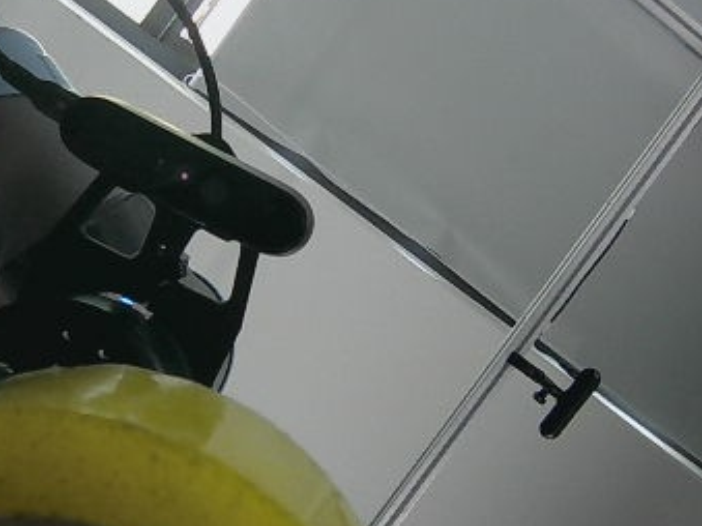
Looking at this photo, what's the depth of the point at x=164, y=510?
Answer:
0.139 meters
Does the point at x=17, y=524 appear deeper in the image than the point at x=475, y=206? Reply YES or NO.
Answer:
NO
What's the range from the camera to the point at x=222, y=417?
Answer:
0.164 meters
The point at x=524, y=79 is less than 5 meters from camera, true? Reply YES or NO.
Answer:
YES
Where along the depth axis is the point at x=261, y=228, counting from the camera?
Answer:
0.310 meters
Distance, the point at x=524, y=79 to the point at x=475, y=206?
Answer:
0.372 meters
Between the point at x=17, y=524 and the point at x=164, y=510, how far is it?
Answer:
0.021 meters
